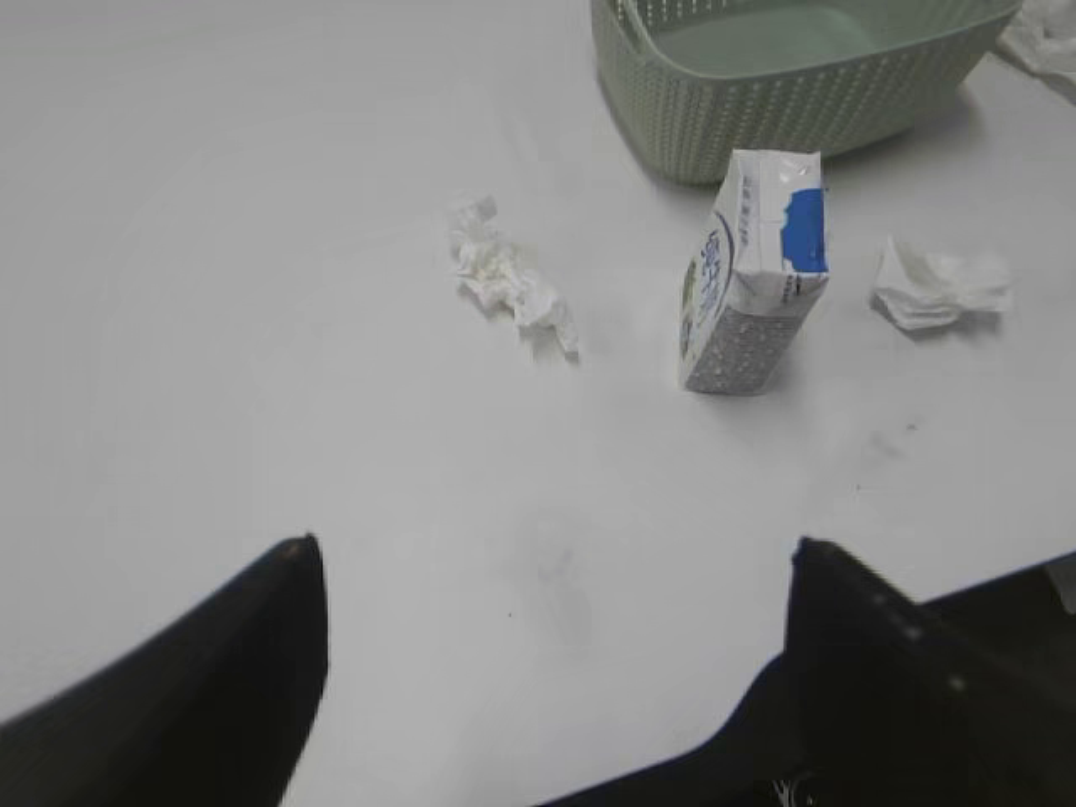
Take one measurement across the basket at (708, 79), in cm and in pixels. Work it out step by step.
True size ≈ 18.8 cm
Edges: (606, 92), (952, 92)
Apparent size = 952 - 606 = 346 px
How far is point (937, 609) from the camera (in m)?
0.368
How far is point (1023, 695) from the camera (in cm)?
7.8
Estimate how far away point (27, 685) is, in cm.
34.3
